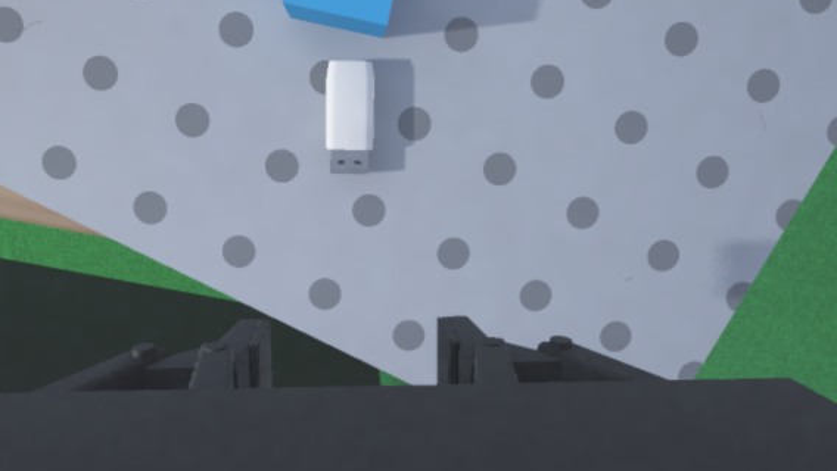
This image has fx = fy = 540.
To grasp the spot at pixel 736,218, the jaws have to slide right.
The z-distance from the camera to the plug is 19.6 centimeters.
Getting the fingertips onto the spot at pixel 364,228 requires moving 0.4 centimeters to the right, 2.2 centimeters up and 7.0 centimeters forward.
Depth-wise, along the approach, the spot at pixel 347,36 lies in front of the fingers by 6.9 centimeters.
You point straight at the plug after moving 0.1 centimeters to the left and 6.5 centimeters up.
